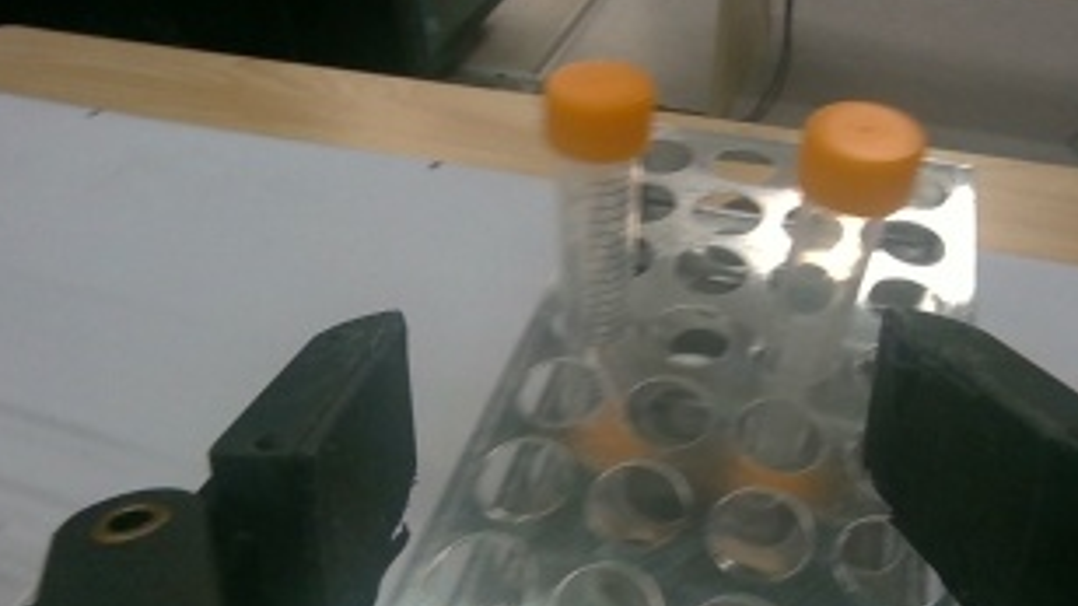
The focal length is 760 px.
### Measure the width of the ribbed orange screw cap at (862, 145) from the image. Tell me briefly.
Something like 1.9 centimeters.

